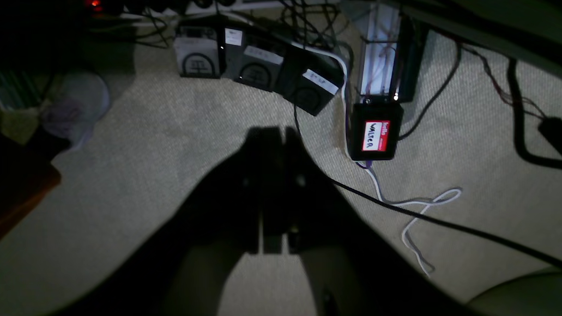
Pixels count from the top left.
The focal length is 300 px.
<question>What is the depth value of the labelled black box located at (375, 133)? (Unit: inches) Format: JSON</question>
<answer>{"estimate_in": 27.2}</answer>
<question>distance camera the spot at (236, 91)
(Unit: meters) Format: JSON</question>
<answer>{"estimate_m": 0.739}</answer>
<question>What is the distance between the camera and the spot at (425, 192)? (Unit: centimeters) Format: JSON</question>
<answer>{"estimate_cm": 86.0}</answer>
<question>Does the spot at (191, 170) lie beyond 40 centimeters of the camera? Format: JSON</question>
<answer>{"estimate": true}</answer>
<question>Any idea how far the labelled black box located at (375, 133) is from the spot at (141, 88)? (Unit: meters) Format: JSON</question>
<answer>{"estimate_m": 0.582}</answer>
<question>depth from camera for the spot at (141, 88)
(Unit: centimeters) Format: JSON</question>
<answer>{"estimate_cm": 73.8}</answer>
